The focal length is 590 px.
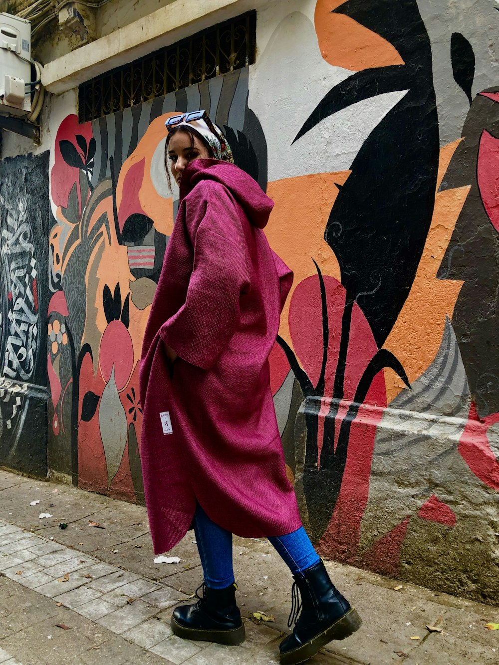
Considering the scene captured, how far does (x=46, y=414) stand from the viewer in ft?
17.4

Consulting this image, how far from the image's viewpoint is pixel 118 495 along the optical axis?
4.61 m

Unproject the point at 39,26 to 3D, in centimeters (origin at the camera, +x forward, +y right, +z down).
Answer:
(543, -194, -283)

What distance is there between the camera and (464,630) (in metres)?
2.44

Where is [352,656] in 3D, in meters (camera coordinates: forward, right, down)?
(2.26, 0.39, 1.24)

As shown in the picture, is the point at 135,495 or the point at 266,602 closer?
the point at 266,602

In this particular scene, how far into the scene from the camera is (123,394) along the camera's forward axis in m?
4.63

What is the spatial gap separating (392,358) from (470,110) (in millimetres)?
1250

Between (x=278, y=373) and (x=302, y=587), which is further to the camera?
(x=278, y=373)

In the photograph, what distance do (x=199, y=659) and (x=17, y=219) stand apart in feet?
15.4

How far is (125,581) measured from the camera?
9.90ft

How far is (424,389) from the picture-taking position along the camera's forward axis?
9.53 ft

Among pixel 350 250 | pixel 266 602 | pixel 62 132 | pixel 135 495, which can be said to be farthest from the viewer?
pixel 62 132

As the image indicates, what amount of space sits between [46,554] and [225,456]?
6.01 feet

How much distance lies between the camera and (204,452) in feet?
7.23

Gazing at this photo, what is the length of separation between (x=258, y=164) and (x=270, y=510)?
2304mm

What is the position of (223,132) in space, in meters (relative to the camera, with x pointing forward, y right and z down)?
(3.95, -0.17, -1.34)

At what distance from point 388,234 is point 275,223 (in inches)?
31.5

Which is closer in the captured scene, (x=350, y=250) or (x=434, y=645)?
(x=434, y=645)

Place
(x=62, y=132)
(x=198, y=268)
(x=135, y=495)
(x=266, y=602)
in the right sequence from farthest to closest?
(x=62, y=132)
(x=135, y=495)
(x=266, y=602)
(x=198, y=268)

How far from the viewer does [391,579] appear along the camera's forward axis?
9.62 ft

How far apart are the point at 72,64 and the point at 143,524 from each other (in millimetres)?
3764

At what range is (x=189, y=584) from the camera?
9.77 ft
